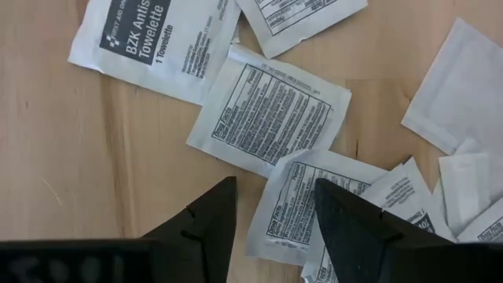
Calling sorted(objects, key=lambda o: o.y) on pixel coordinates with y pointing down, which is first, the printed white packet at (267, 118) or the BZK towelette packet at (154, 43)?
the BZK towelette packet
To line the printed white packet at (267, 118) up horizontally with the BZK towelette packet at (154, 43) in the image, which way should it slide, right or left?
left
Which direction, right or left, in the image should the BZK towelette packet at (154, 43) be carried to place it onto the printed white packet at (267, 118)?
right
In OpenGL-style texture coordinates with v = 0 at the bottom of the image, which has the smaller v, the BZK towelette packet at (154, 43) or the printed white packet at (267, 118)?
the printed white packet
